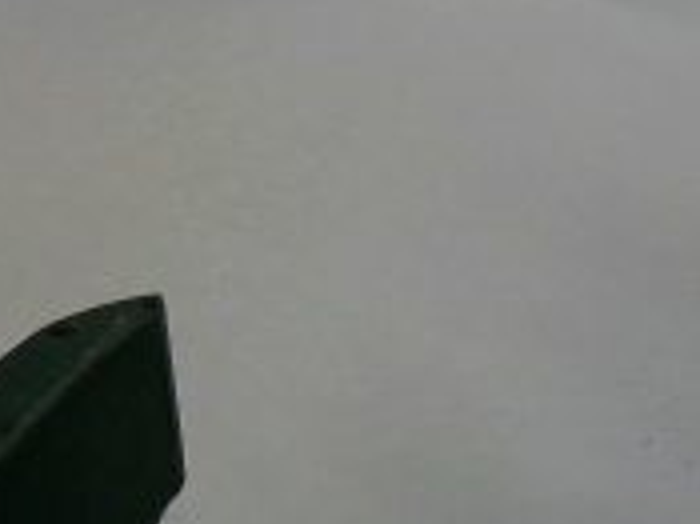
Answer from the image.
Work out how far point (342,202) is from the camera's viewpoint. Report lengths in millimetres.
203
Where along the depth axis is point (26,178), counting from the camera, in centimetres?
22.8
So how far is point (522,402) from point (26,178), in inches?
5.4
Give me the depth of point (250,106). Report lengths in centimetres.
23.3
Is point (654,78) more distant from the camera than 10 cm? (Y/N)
Y
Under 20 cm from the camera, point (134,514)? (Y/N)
Y
